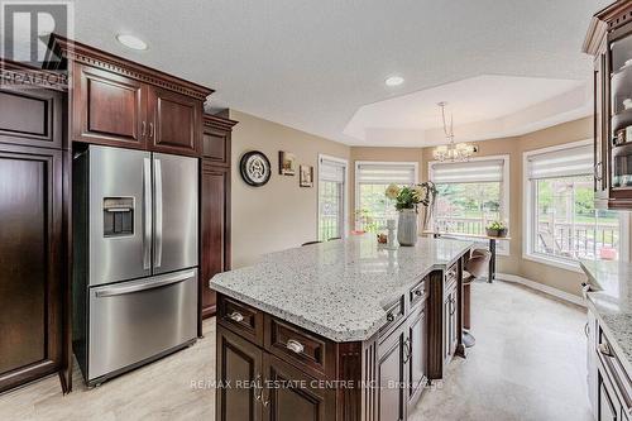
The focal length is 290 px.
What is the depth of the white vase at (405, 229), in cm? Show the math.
Endpoints: (407, 208), (407, 246)
True size ≈ 35.8 cm
Apparent size = 246 − 208 = 38 px
Distance from the camera = focal length × true size / apparent size = 290 × 35.8 / 38 = 273.2 cm
